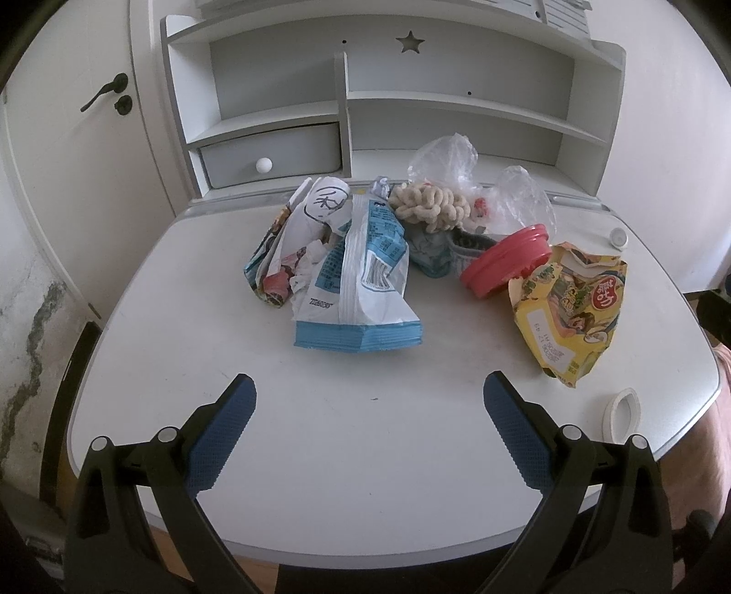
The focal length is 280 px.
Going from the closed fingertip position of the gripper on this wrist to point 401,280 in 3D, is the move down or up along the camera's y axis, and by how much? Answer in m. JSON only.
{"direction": "up", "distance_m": 0.047}

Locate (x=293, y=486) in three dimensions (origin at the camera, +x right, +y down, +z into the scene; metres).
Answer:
(-0.043, 0.113, 0.136)

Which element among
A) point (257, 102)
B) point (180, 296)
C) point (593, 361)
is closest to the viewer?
point (593, 361)

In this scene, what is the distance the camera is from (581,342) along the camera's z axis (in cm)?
15.2

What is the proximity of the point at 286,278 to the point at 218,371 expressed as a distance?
0.092 meters

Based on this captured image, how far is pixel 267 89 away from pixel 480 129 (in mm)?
426

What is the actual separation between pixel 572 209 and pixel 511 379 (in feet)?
1.187

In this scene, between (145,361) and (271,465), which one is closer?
(271,465)

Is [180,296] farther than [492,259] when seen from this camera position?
Yes

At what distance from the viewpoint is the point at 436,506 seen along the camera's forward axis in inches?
4.96

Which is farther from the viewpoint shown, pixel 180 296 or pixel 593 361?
pixel 180 296

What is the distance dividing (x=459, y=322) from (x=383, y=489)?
13.9 centimetres

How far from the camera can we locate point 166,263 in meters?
0.284

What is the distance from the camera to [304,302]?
192 millimetres

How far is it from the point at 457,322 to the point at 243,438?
0.594 ft

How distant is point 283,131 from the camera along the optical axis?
0.351 m

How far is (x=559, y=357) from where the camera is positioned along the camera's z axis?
0.536ft

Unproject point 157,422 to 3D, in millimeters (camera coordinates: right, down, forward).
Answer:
(-161, 96, 155)

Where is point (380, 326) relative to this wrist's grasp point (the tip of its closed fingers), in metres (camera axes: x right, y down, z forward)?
(0.009, -0.017, 0.046)

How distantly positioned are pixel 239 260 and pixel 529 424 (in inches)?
11.49

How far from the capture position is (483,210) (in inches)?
10.13

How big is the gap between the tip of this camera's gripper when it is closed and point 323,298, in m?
0.072

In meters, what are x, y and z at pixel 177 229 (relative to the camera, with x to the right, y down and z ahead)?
(-0.279, -0.100, 0.338)

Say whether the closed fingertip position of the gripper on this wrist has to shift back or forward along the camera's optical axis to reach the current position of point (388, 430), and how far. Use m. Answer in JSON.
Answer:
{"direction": "forward", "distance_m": 0.031}

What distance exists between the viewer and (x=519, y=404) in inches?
3.05

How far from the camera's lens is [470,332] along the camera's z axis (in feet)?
0.689

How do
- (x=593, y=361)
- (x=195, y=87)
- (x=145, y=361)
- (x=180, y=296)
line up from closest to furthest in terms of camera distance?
(x=593, y=361), (x=145, y=361), (x=180, y=296), (x=195, y=87)
